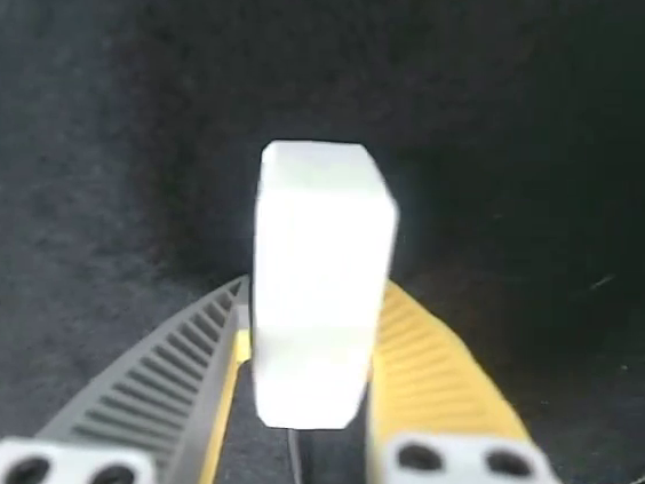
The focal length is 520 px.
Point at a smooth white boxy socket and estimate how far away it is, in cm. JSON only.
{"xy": [325, 205], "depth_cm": 7.8}
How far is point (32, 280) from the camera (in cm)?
11.1
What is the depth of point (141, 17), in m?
0.085
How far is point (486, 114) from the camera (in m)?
0.095
